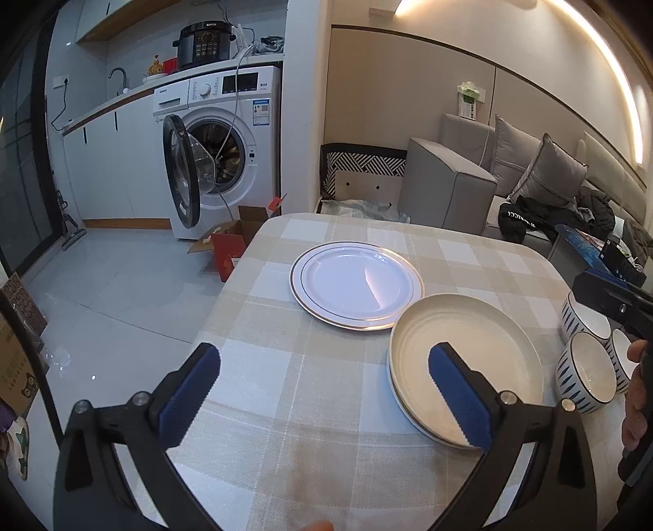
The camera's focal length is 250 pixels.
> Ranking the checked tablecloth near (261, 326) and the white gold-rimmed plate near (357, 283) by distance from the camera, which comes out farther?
Probably the white gold-rimmed plate.
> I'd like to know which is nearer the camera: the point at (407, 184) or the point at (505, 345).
The point at (505, 345) is closer to the camera.
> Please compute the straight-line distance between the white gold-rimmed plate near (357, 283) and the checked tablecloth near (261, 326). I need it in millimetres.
About 144 mm, straight-line.
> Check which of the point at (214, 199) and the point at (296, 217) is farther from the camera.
That would be the point at (214, 199).
